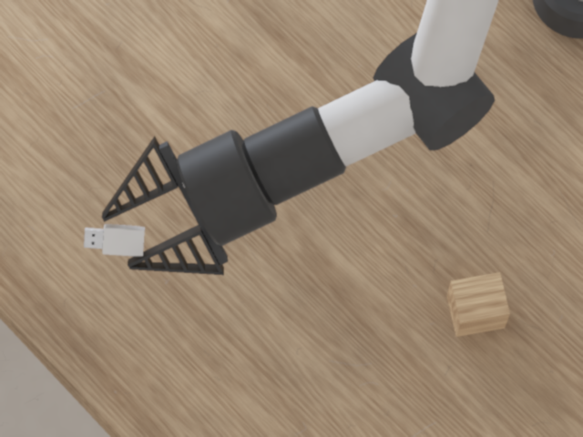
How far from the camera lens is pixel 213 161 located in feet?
3.857

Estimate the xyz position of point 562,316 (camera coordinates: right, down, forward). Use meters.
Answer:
(0.187, 0.068, 1.320)

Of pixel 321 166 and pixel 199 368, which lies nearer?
pixel 321 166

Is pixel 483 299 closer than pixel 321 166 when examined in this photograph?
No

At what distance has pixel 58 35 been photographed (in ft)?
4.567

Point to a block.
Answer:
(477, 304)

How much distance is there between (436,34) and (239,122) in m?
0.264

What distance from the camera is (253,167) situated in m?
1.178

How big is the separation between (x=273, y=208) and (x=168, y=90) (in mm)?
208

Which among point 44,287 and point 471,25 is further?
point 44,287

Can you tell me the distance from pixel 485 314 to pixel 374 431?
0.109m

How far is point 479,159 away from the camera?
136.1 cm

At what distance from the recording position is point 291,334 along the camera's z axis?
4.309 feet

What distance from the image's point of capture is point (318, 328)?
1315 mm

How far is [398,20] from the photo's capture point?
1.399 m

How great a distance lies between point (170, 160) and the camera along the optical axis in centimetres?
119.0

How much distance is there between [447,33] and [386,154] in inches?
9.32

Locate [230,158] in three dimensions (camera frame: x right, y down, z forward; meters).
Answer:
(-0.038, -0.037, 1.173)
